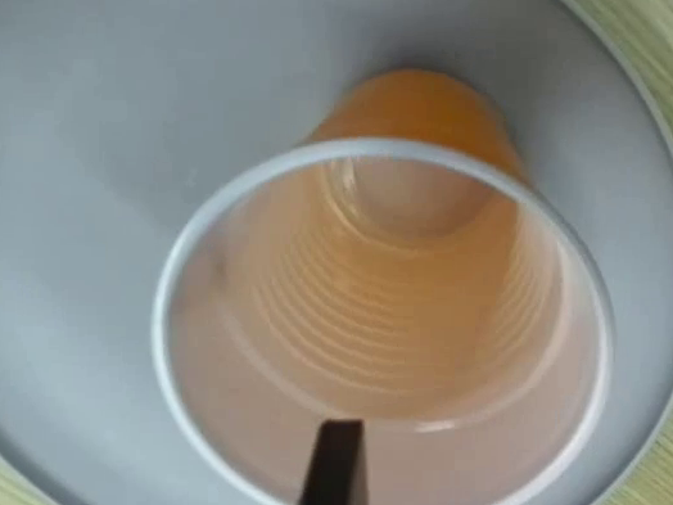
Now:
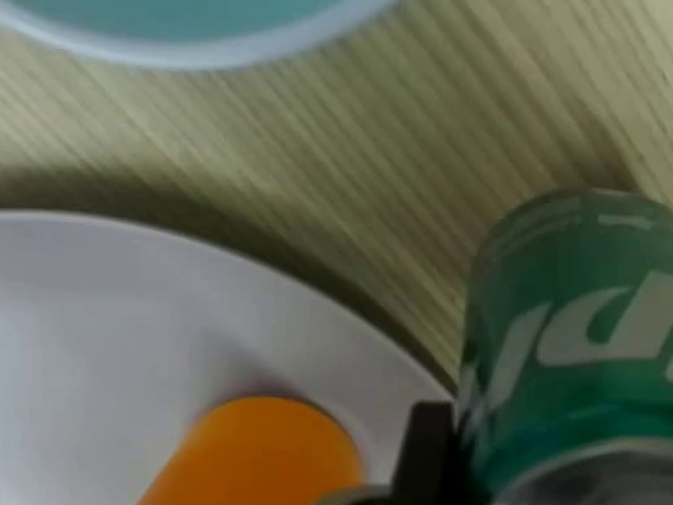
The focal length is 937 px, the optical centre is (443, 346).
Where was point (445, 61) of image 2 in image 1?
out of view
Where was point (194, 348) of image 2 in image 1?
[322, 30]
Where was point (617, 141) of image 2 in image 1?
out of view
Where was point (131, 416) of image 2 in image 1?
[272, 124]
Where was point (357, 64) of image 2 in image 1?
out of view
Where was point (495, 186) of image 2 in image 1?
out of view
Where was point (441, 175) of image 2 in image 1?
out of view
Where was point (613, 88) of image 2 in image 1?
out of view
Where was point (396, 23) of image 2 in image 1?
out of view
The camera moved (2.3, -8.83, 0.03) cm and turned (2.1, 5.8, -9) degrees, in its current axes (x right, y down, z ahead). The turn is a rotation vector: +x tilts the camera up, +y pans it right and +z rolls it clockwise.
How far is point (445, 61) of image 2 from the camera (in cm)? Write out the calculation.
Same point in image 1: out of view, so can't triangulate
Depth by eye ≈ 22.8 cm
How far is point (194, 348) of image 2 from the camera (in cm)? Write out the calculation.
Same point in image 1: (322, 30)
Lens distortion: small
Without the rotation = (322, 30) rotated by (-2.1, -5.8, 9) degrees = (275, 41)
Disparity in y = 41 − 348 = -307 px
Pixels from centre = 41 − 346 = -305 px
Depth = (focal length × move down − pixels from centre × move ahead) / disparity = (937 × (-8.83) − (-305) × 0.03) / (-307) = (-8273.71 − (-9.15)) / (-307) = -8264.56 / (-307) = 26.9 cm
